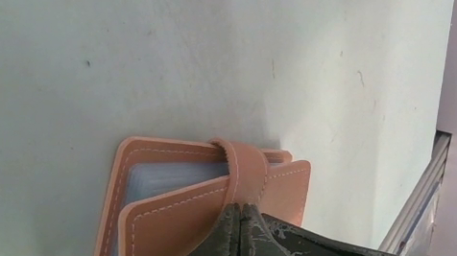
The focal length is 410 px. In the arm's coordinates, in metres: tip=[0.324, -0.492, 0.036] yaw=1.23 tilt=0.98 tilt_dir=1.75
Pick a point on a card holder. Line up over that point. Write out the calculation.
Card holder: at (161, 209)
Spot straight below the gripper: (187, 189)
Offset right in the picture ≈ -0.029 m
Offset up in the picture ≈ 0.013 m, after correcting for the viewing angle (in raw pixels, the point is below the landing spot)
Picture right, in the arm's axes = (cos(yaw), sin(yaw)) = (cos(1.23), sin(1.23)) = (0.334, 0.942)
Picture up, in the arm's axes = (-sin(yaw), cos(yaw)) = (-0.942, 0.334)
Move = offset right · picture right + offset up · picture up = -0.029 · (0.334, 0.942) + 0.013 · (-0.942, 0.334) = (-0.022, -0.023) m
Target = tip + move = (0.324, -0.492) + (-0.022, -0.023) = (0.302, -0.515) m
Distance to move = √((-0.022)² + (-0.023)²) = 0.032 m
Already lined up (within 0.02 m)? 0.032 ≥ 0.02, so no
